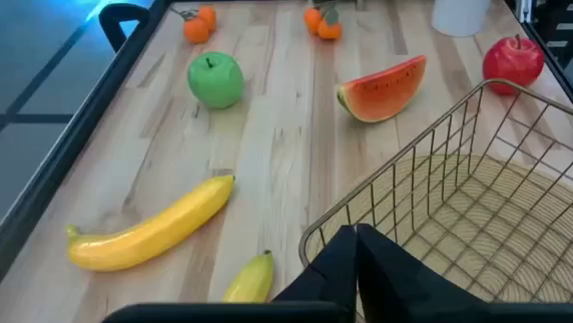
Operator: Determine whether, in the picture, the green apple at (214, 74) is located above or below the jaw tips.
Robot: above
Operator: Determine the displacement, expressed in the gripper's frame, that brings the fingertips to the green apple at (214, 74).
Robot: left: 16.4 cm; up: 4.3 cm; forward: 37.9 cm
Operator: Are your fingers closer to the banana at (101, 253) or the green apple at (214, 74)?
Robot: banana
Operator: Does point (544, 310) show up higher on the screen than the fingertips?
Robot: no
